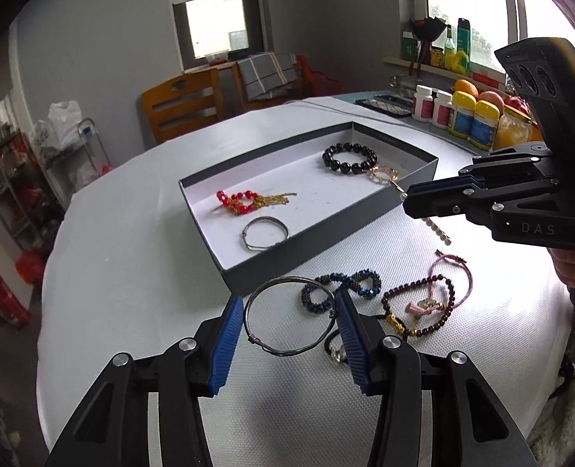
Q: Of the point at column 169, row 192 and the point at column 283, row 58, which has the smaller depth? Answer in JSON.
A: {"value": "point at column 169, row 192"}
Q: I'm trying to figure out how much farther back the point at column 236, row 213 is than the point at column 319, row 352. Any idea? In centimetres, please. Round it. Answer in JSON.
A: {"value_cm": 11}
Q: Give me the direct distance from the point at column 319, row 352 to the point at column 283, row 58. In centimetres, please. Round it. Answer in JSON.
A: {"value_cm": 133}
